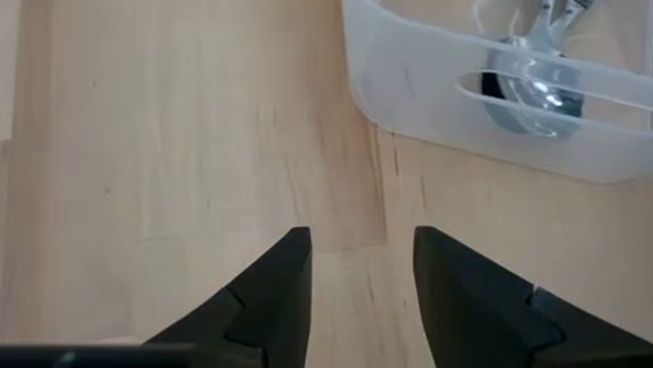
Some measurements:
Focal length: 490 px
From where the picture was taken, point (631, 290) is about 17.8 centimeters away.
Point (131, 296) is at a depth of 17.3 centimeters.
Point (147, 200) appears at a camera distance of 18.3 centimeters.
Along the camera's viewing axis, point (303, 134) is 19.1 centimeters out.
The estimated depth of point (119, 78) from the camera is 19.5 centimeters.
Along the camera's viewing axis, point (48, 205) is 18.1 centimeters out.
Point (617, 287) sits 17.8 centimeters from the camera.
